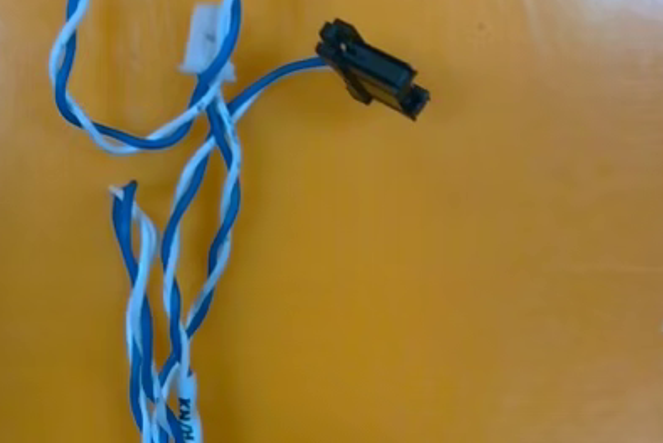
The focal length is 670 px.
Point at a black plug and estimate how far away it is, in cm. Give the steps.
Position in the image: (374, 69)
Opposite edges: (318, 39), (422, 108)
Apparent size = sqrt((422 - 318)^2 + (108 - 39)^2) = 125 px
True size ≈ 1.4 cm
Depth = focal length * true size / apparent size = 670 * 1.4 / 125 = 7.5 cm
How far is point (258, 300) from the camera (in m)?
0.090
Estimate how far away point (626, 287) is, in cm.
9.0
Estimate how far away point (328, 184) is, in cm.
8.7
